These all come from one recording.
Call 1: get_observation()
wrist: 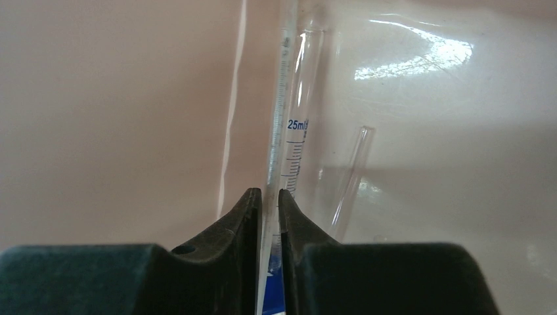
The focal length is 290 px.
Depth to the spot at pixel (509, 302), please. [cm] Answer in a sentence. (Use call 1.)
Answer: The spot at pixel (509, 302) is at a depth of 13.2 cm.
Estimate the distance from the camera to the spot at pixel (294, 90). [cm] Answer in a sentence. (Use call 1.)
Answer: The distance between the lens and the spot at pixel (294, 90) is 15.6 cm.
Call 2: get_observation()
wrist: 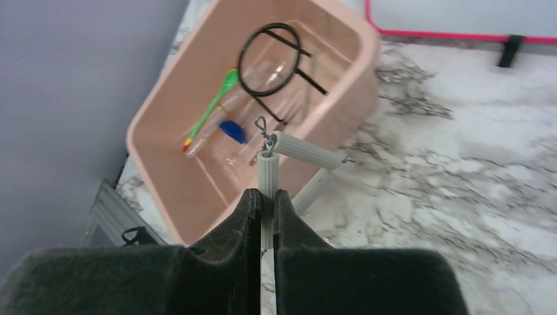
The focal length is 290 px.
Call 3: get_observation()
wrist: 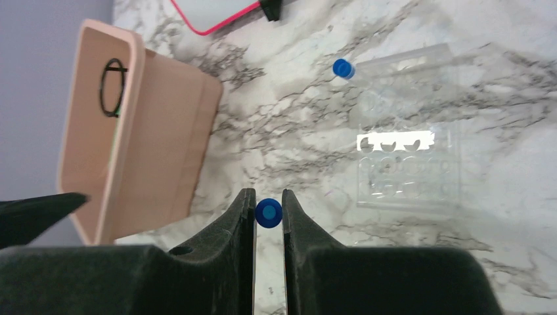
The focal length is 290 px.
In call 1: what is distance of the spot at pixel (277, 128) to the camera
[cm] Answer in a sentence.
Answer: The scene depth at the spot at pixel (277, 128) is 15.9 cm.
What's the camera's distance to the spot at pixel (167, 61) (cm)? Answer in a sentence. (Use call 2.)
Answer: The depth of the spot at pixel (167, 61) is 61.4 cm.
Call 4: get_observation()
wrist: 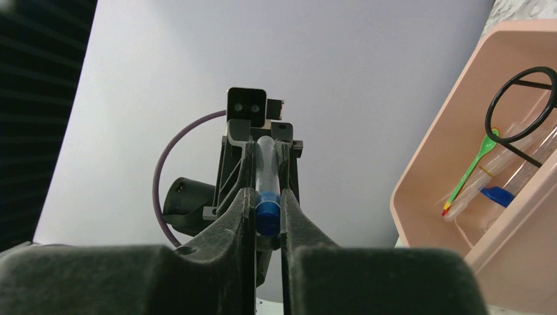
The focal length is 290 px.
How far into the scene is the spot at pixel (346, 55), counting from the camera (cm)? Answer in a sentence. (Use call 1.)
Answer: From the look of it, the spot at pixel (346, 55) is 14.6 cm from the camera.
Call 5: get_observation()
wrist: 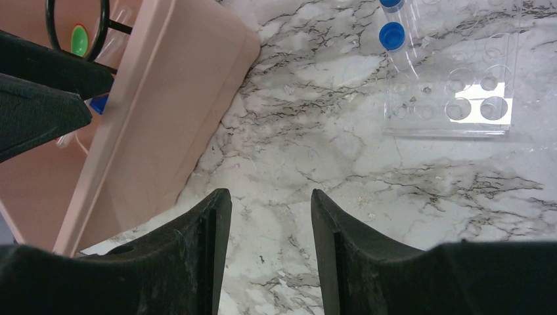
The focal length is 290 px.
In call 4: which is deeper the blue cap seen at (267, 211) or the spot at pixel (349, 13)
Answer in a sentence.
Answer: Looking at the blue cap seen at (267, 211) and the spot at pixel (349, 13), the one further back is the spot at pixel (349, 13).
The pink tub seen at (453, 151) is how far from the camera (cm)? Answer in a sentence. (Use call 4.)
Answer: The image puts the pink tub seen at (453, 151) at a depth of 41.3 cm.
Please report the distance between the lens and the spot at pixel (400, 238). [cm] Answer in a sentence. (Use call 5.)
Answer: In camera coordinates, the spot at pixel (400, 238) has a depth of 24.1 cm.
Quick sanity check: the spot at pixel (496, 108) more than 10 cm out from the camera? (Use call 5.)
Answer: yep
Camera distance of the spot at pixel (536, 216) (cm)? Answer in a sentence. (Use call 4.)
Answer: Relative to the camera, the spot at pixel (536, 216) sits at a depth of 23.5 cm.
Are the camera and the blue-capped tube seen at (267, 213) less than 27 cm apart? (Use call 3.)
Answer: yep
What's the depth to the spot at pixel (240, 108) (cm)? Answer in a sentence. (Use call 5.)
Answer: The image puts the spot at pixel (240, 108) at a depth of 30.6 cm.
